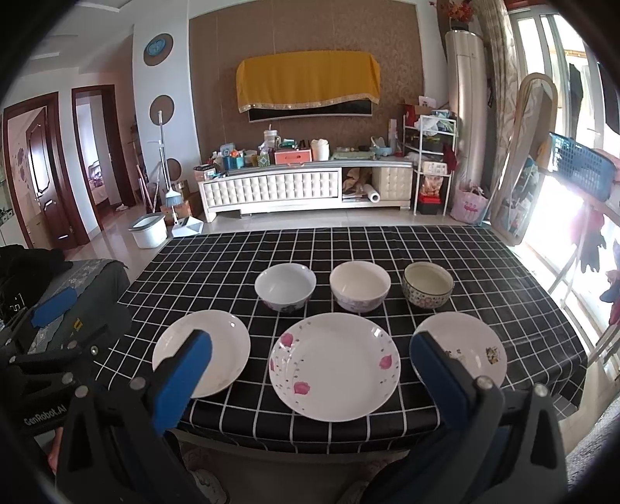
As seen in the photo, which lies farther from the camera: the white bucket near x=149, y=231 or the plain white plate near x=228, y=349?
the white bucket
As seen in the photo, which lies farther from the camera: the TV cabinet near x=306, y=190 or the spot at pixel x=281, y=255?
the TV cabinet near x=306, y=190
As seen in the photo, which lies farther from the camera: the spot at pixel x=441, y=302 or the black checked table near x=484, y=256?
the black checked table near x=484, y=256
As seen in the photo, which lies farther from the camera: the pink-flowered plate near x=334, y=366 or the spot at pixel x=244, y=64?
the spot at pixel x=244, y=64
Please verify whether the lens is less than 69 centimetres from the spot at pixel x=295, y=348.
yep
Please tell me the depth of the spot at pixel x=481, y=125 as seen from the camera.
approximately 132.4 centimetres
